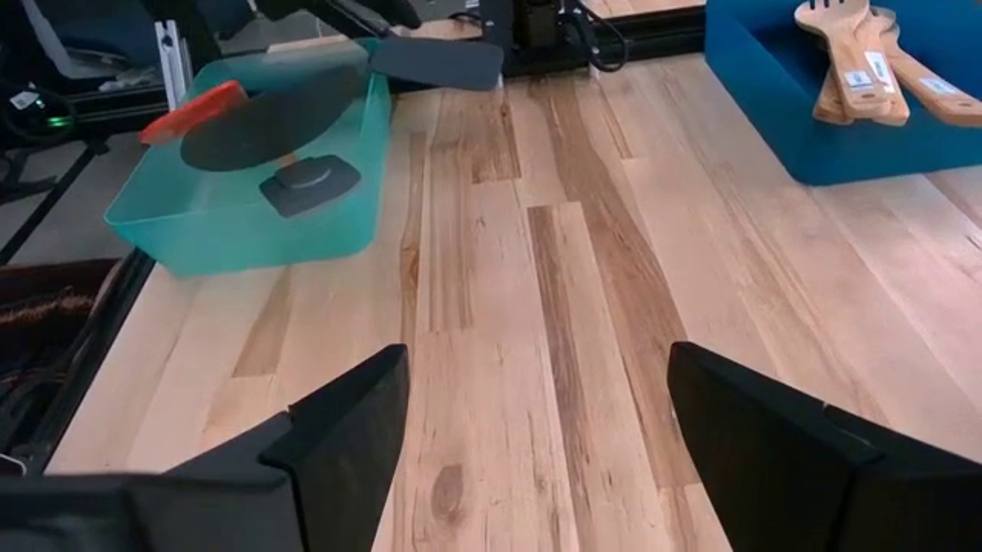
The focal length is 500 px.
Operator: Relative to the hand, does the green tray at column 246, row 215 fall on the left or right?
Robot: left
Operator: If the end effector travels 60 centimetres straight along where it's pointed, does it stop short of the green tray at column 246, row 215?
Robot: no
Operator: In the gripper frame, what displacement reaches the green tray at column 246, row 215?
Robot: left 19.4 centimetres; down 2.9 centimetres; forward 25.1 centimetres
